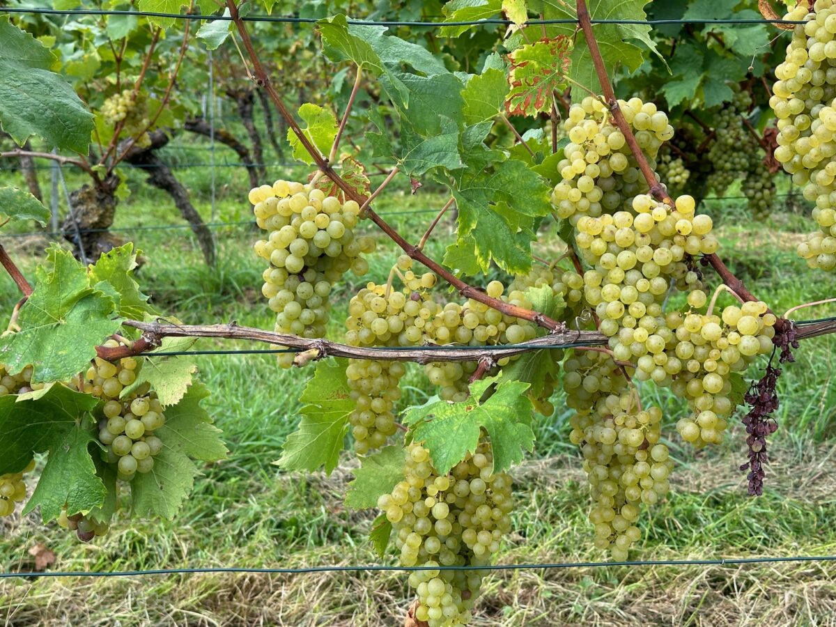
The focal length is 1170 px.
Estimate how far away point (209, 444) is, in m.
0.974
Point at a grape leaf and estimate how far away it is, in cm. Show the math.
Position in the image: (496, 202)
Edge pixels: (474, 125), (515, 271)
Apparent span = √((515 - 474)² + (271 - 125)²) = 152 px
Real span ≈ 12.0 cm
Depth = focal length × real span / apparent span = 1170 × 12.0 / 152 = 92.4 cm
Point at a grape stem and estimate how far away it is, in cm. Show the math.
Position in the image: (162, 101)
Edge pixels: (109, 175), (189, 22)
Apparent span = √((189 - 109)² + (175 - 22)²) = 173 px
Real span ≈ 31.5 cm
Depth = focal length × real span / apparent span = 1170 × 31.5 / 173 = 213.0 cm
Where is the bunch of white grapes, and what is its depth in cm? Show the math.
Position in the image: (382, 331)
Edge pixels: (359, 453), (407, 258)
Apparent span = √((407 - 359)² + (453 - 258)²) = 201 px
Real span ≈ 16.8 cm
Depth = focal length × real span / apparent span = 1170 × 16.8 / 201 = 97.8 cm
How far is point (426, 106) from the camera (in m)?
0.904
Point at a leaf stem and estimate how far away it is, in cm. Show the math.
Position in the image: (345, 115)
Edge pixels: (329, 162), (361, 67)
Apparent span = √((361 - 329)² + (162 - 67)²) = 100 px
Real span ≈ 7.8 cm
Depth = focal length × real span / apparent span = 1170 × 7.8 / 100 = 91.3 cm
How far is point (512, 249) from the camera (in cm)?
92.7
